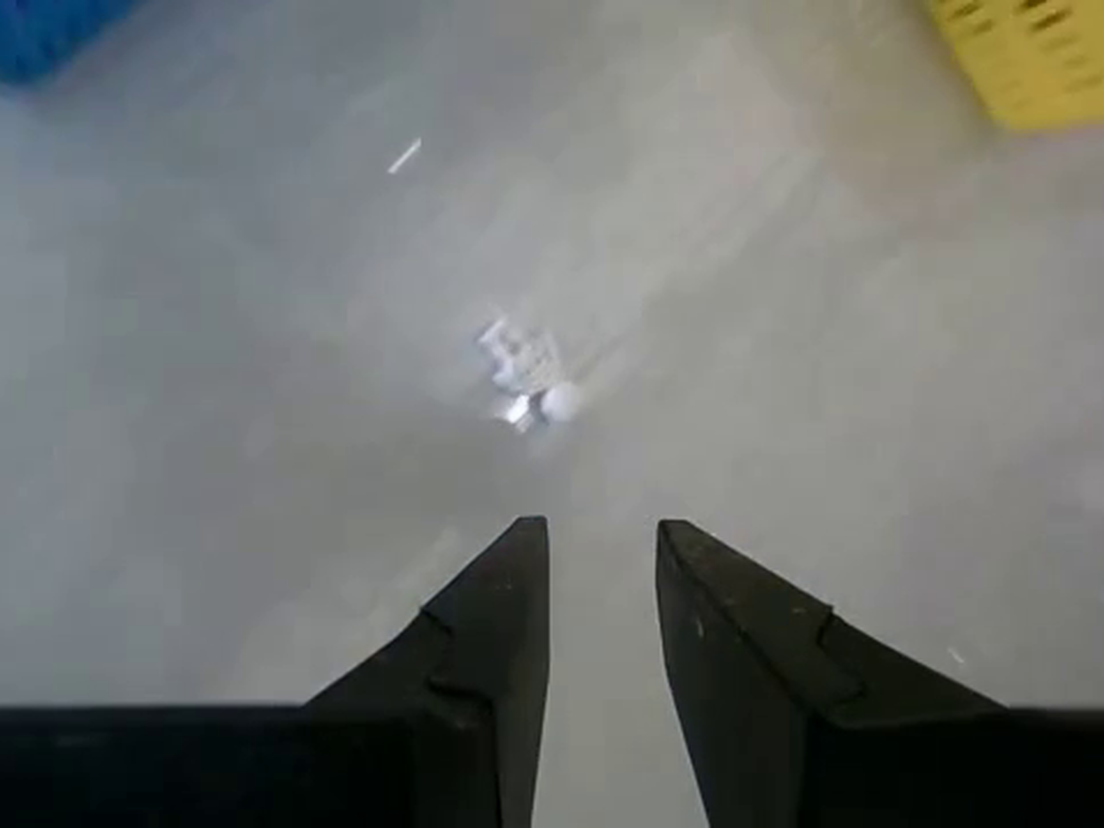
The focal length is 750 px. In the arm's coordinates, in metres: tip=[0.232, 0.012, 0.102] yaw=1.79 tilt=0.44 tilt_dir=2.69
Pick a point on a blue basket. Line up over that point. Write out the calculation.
Blue basket: at (8, 37)
Spot straight below the gripper: (469, 488)
Gap right in the picture ≈ -0.101 m
Gap up in the picture ≈ 0.097 m
Picture right, in the arm's axes = (cos(yaw), sin(yaw)) = (cos(1.79), sin(1.79)) = (-0.217, 0.976)
Picture up, in the arm's axes = (-sin(yaw), cos(yaw)) = (-0.976, -0.217)
Move = gap right · picture right + gap up · picture up = -0.101 · (-0.217, 0.976) + 0.097 · (-0.976, -0.217) = (-0.073, -0.120) m
New position = tip + move = (0.232, 0.012) + (-0.073, -0.120) = (0.159, -0.108) m
Length of the move = √((-0.073)² + (-0.120)²) = 0.140 m
Lined up already (within 0.02 m)? 0.140 ≥ 0.02, so no
